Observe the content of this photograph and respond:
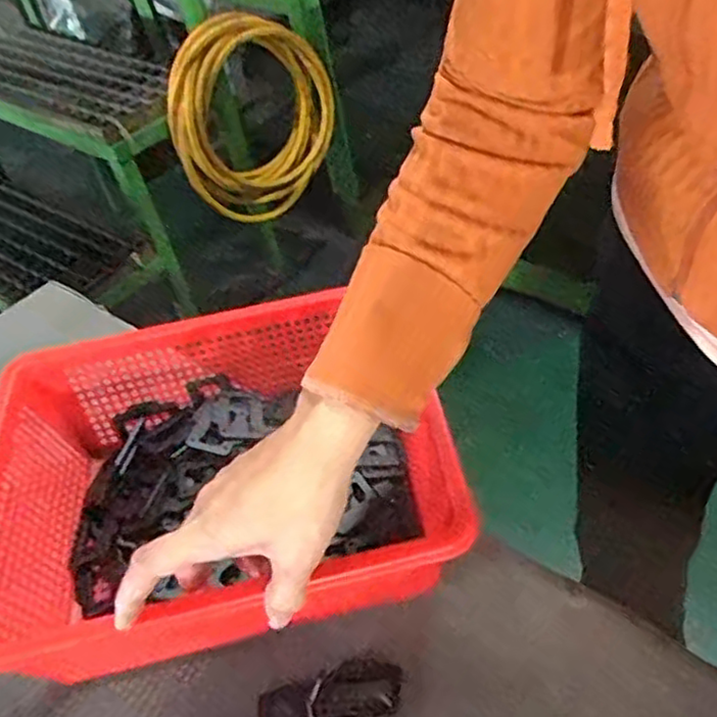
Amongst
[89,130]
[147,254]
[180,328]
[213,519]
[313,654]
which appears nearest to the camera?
[213,519]

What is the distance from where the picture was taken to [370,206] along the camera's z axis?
6.574 ft

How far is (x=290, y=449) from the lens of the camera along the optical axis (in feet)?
1.16

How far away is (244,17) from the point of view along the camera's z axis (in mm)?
1376

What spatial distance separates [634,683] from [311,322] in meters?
0.34

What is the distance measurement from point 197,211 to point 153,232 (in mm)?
125

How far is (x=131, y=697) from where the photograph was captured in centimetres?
45.7

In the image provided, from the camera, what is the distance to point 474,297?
369mm

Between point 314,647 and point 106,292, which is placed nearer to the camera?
point 314,647

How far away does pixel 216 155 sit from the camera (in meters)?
1.42

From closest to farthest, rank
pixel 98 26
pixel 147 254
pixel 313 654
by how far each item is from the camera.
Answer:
1. pixel 313 654
2. pixel 147 254
3. pixel 98 26

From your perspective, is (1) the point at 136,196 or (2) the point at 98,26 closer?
(1) the point at 136,196

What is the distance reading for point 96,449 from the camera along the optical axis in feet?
1.95

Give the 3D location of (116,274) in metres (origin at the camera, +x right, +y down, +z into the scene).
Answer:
(-0.464, -0.164, 1.396)

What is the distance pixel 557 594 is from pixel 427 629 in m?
0.09

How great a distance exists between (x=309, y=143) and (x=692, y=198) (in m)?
1.29

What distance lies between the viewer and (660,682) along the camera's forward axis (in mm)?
410

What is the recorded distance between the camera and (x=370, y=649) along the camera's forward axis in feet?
1.46

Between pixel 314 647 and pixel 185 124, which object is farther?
pixel 185 124

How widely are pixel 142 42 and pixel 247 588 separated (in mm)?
2268

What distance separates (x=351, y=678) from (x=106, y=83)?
129.3cm

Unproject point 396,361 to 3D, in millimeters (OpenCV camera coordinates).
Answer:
(20, 1, 347)

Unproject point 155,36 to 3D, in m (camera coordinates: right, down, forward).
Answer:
(-0.573, -0.919, 2.035)
